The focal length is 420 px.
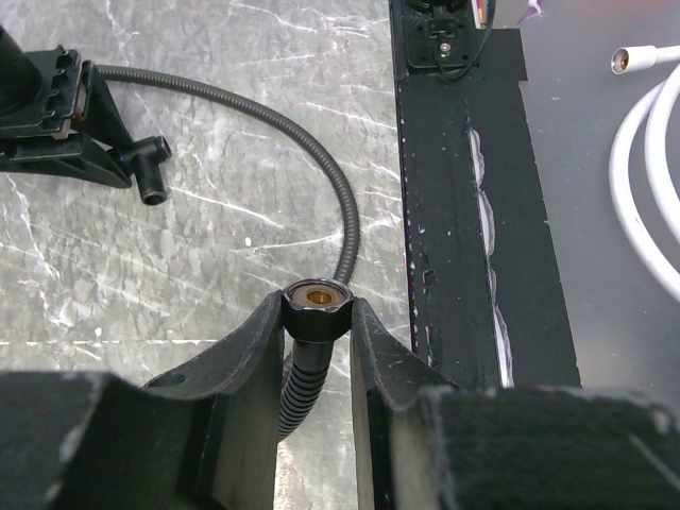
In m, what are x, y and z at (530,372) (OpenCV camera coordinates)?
(0.142, 0.084, 0.304)

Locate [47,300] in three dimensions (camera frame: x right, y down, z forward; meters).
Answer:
(-0.250, 0.036, 0.353)

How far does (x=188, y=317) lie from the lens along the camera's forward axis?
340 mm

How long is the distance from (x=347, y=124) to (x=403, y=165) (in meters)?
0.07

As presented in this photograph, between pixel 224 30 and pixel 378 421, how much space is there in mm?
493

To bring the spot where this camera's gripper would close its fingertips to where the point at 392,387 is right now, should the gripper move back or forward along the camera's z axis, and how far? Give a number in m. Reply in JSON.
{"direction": "back", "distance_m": 0.075}

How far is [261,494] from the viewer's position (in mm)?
96

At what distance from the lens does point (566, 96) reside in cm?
38.5

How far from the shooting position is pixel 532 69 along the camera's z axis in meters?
0.40

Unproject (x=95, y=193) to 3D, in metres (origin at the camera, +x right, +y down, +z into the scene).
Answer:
(-0.228, -0.060, 0.387)

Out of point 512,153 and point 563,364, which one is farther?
point 512,153

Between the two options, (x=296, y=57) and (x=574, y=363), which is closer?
(x=574, y=363)

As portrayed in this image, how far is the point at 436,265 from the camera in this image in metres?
0.34

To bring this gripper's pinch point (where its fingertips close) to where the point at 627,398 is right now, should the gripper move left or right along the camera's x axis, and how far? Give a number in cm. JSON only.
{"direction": "right", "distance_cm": 3.0}

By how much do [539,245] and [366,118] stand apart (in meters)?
0.19

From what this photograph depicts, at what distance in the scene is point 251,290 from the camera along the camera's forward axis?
1.129 ft

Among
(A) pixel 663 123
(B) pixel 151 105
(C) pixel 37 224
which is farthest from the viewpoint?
(B) pixel 151 105

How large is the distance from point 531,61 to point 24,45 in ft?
1.78

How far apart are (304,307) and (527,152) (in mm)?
312

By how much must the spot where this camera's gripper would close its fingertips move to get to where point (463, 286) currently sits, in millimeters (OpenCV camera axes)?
(106, 5, 182)

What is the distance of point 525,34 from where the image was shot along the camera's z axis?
413 mm

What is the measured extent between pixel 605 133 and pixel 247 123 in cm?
33.0

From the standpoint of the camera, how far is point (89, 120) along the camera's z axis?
0.36 metres

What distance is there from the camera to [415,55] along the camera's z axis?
40.3 centimetres

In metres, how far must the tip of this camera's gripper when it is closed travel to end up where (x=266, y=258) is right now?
0.21

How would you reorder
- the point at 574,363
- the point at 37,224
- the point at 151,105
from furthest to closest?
1. the point at 151,105
2. the point at 37,224
3. the point at 574,363

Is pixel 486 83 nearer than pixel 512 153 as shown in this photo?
No
